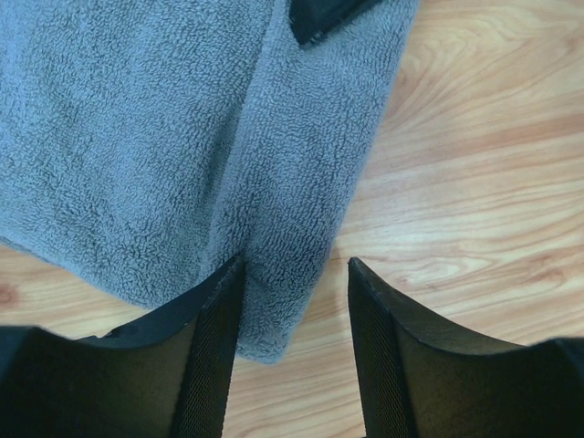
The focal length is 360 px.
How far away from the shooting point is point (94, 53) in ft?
0.474

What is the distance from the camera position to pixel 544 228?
0.166m

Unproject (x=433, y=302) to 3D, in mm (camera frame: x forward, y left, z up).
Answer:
(169, -65, -39)

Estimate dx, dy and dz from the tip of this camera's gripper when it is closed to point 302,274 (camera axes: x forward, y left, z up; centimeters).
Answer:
(0.1, -0.3, -0.2)

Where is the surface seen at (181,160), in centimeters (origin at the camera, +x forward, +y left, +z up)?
(14.8, 4.9, 2.6)

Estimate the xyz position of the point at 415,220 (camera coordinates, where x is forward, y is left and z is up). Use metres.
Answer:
(0.163, -0.054, 0.001)

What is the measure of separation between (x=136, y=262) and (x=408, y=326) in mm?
117

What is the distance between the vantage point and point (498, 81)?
15.6 cm

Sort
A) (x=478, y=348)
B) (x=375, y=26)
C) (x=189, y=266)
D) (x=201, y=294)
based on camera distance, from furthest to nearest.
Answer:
(x=189, y=266) > (x=375, y=26) > (x=201, y=294) > (x=478, y=348)

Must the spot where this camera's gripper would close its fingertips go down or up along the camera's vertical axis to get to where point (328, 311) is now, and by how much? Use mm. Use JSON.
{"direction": "down", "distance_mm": 22}

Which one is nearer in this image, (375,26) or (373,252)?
(375,26)

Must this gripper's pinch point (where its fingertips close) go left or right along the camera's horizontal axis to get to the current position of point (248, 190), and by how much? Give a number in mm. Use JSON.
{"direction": "left", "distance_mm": 19}

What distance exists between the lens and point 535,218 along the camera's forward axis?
16.5 centimetres

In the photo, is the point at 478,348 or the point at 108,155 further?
the point at 108,155

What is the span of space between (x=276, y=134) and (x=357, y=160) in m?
0.034

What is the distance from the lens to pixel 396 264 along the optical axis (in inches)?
6.53

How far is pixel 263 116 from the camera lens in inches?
5.64

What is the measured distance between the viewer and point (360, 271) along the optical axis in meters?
0.128

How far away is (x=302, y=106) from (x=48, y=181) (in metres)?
0.111

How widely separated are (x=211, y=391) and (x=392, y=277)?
0.330 ft

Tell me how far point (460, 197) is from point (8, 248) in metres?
0.207

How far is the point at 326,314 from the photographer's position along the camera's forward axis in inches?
6.62

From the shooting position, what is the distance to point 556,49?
0.155 m

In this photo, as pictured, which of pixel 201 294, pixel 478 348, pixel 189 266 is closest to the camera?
pixel 478 348

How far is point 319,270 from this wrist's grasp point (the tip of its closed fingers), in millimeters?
11
